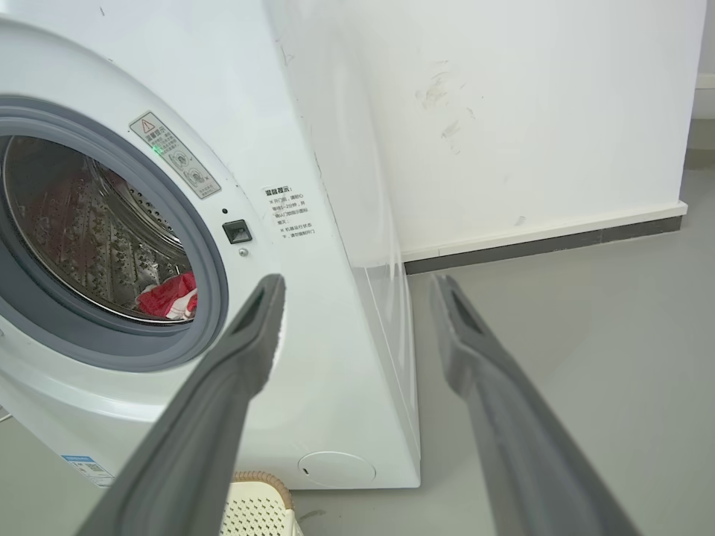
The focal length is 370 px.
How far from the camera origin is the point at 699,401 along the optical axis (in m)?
0.57

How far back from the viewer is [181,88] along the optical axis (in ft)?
0.86

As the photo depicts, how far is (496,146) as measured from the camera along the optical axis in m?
0.84

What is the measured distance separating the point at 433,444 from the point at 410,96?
0.71 meters

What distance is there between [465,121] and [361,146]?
1.326 ft

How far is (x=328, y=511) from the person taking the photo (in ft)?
1.92

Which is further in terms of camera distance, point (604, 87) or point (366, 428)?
point (604, 87)

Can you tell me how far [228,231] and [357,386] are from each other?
0.23 meters

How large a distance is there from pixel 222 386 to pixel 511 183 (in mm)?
935

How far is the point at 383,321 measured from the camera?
1.504ft

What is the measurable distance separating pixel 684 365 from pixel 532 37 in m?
0.68

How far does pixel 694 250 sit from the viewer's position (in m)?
0.83

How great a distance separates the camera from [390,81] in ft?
2.62

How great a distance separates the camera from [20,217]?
0.48 meters

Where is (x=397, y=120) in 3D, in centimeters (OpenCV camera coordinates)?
(9.1, -34.3, 84.1)

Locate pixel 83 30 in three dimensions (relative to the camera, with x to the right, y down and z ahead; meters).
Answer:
(-0.194, -0.168, 0.244)

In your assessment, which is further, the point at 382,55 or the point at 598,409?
the point at 382,55

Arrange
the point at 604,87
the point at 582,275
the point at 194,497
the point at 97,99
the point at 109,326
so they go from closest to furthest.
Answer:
1. the point at 194,497
2. the point at 97,99
3. the point at 109,326
4. the point at 604,87
5. the point at 582,275

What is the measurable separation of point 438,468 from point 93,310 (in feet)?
1.95

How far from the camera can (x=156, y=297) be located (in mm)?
691

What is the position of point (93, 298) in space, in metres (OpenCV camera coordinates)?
(-0.413, 0.047, 0.557)

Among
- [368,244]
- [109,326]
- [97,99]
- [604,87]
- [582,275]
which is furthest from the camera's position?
[582,275]
